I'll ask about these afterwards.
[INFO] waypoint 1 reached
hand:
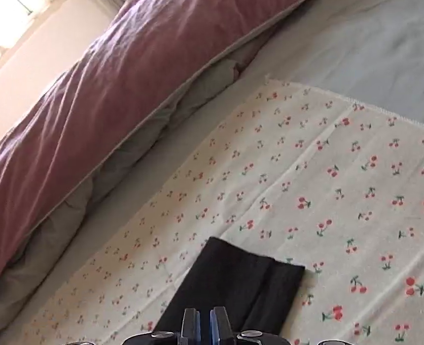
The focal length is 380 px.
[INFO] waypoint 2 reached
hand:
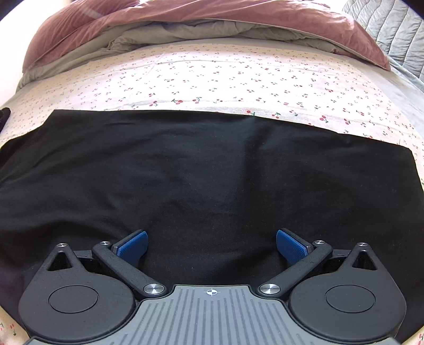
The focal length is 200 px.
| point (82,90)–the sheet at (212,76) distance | 0.299 m |
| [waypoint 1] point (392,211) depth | 0.284 m |
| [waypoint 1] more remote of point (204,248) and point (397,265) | point (204,248) |
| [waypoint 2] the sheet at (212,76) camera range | 0.310 m |
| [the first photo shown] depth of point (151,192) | 0.568 m |
